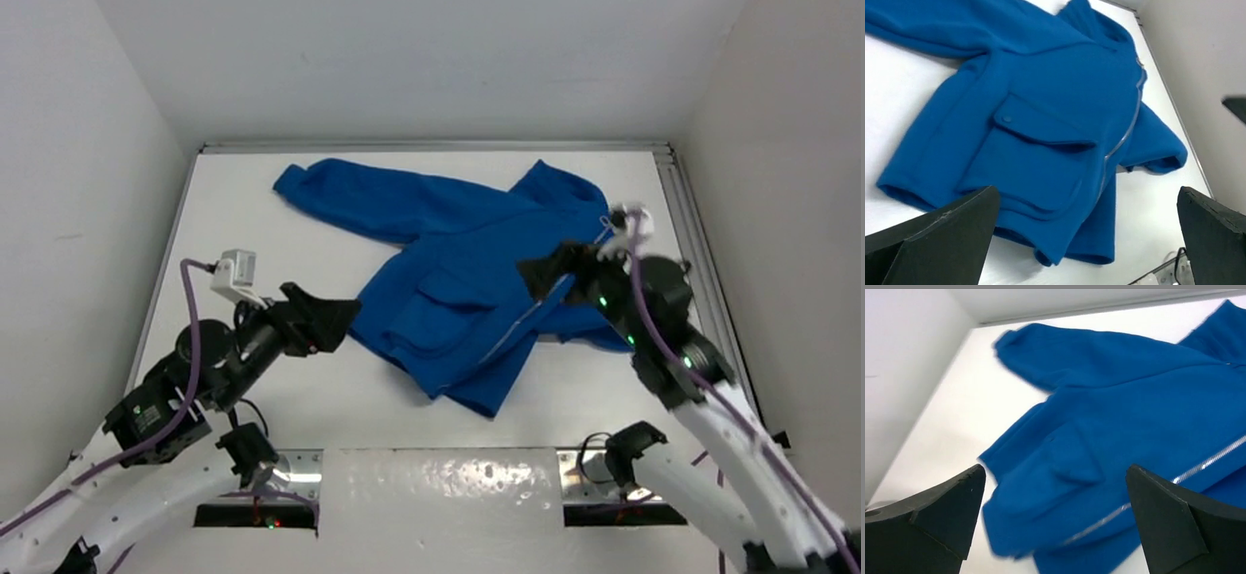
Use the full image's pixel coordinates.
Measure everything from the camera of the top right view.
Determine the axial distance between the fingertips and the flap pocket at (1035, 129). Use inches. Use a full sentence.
The gripper's remaining advance to be level with the flap pocket at (1035, 129) is 10.2 in.

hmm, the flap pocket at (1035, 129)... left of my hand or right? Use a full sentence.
To center on the flap pocket at (1035, 129), the arm must translate left.

